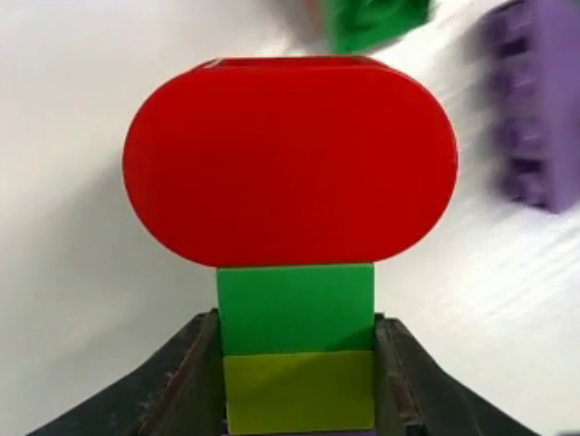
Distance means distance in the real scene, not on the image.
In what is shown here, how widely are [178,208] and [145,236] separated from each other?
0.295ft

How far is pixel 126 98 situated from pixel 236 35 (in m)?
0.04

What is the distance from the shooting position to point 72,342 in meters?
0.22

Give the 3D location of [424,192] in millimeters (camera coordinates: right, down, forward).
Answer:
(26, -5, 129)

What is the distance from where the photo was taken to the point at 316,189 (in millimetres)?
129

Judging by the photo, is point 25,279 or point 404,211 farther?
point 25,279

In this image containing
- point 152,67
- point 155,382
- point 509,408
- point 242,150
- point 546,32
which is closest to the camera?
point 155,382

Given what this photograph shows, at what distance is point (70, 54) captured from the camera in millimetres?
209

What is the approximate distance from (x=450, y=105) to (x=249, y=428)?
12.5 cm

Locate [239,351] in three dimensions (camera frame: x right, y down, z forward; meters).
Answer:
(-0.010, 0.027, 0.140)

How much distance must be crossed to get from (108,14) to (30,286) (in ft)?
0.28

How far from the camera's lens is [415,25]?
197 millimetres

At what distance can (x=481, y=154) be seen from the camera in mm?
221

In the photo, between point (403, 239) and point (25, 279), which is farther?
point (25, 279)

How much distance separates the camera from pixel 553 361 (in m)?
0.23

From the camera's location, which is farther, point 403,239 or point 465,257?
point 465,257

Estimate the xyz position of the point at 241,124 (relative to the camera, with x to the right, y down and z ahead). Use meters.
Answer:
(-0.009, -0.017, 0.126)

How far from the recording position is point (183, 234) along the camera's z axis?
0.13 m

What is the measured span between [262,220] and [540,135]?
0.334 feet

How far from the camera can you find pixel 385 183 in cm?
12.9

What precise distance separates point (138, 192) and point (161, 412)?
5.0cm

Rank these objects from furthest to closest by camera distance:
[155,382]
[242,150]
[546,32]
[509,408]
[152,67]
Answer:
[509,408] > [152,67] > [546,32] > [242,150] > [155,382]

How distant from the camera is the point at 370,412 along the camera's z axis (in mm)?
144
